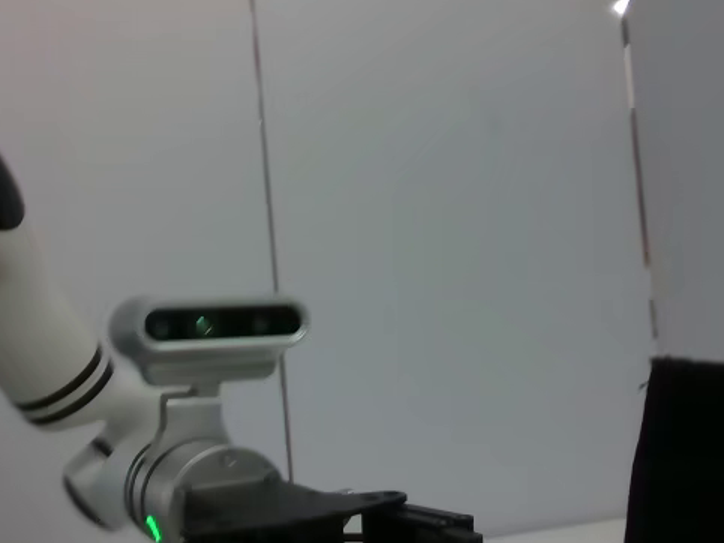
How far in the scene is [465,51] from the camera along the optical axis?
876mm

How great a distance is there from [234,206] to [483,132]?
25.1 centimetres

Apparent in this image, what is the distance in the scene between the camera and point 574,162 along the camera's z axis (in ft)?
2.95

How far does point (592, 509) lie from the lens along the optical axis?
0.91 metres

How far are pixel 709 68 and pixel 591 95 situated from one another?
0.13 metres

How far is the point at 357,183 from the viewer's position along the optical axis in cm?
84.9

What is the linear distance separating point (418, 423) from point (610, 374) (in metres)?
0.20

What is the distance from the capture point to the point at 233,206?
0.82 meters

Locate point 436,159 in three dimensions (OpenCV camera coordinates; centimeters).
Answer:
(7.2, -10.7, 86.8)

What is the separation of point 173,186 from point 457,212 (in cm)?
26.7

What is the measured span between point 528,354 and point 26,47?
21.00 inches

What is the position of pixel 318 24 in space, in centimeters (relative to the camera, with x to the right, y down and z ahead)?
(-4.0, -22.7, 84.1)

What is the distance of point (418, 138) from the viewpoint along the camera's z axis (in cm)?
86.4

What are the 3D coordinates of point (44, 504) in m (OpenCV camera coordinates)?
(-0.268, 0.198, 0.784)

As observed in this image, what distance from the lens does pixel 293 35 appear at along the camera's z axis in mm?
835

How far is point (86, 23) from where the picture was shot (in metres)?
0.80

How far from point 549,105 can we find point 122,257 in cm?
43.2

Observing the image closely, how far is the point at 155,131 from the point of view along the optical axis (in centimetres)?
80.9
